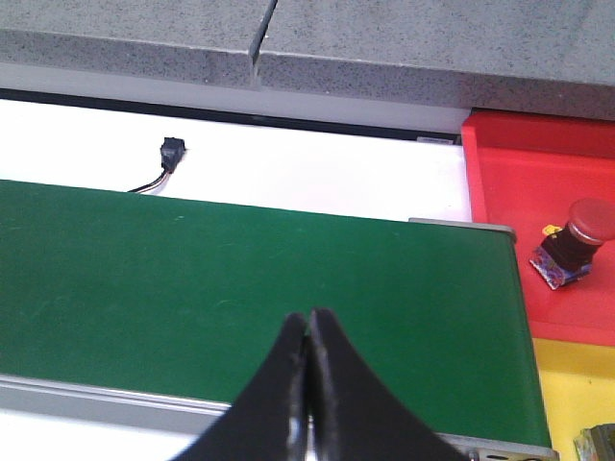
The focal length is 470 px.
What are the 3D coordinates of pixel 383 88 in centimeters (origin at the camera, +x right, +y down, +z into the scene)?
(7.7, -12.7, 46.3)

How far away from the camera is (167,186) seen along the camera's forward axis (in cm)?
46.9

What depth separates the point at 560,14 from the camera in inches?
19.97

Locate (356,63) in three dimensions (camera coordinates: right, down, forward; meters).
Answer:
(0.049, -0.146, 0.447)

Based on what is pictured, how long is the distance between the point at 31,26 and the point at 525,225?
1.703ft

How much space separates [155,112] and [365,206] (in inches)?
10.59

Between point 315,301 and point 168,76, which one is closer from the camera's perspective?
point 315,301

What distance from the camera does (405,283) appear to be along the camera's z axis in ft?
1.054

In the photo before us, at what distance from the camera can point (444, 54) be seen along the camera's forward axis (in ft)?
1.493

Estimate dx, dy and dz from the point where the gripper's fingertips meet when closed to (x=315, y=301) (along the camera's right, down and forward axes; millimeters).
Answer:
(4, 22, 196)

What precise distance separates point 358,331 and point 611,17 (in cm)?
45.8

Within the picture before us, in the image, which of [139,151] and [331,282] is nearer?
[331,282]

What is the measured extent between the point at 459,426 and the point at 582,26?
43.8 centimetres

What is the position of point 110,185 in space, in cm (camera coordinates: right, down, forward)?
(-19.1, -3.3, 47.0)

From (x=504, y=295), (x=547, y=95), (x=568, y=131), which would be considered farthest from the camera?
(x=568, y=131)

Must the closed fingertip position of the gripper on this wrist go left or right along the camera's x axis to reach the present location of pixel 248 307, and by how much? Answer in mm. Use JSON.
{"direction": "left", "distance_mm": 40}

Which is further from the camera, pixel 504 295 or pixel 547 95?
pixel 547 95

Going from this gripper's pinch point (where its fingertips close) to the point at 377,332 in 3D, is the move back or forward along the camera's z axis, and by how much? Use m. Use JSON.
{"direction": "forward", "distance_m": 0.182}

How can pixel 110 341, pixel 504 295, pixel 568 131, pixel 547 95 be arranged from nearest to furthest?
1. pixel 110 341
2. pixel 504 295
3. pixel 547 95
4. pixel 568 131

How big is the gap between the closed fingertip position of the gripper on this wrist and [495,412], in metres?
0.200

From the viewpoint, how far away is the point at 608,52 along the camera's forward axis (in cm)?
46.1

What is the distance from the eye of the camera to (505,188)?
0.473 m

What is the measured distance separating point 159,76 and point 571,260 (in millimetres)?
418

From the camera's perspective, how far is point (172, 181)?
1.556 feet

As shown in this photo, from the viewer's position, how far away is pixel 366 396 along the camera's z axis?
2.98 inches

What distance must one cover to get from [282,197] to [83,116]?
25.7cm

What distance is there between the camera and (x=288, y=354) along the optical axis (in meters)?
0.090
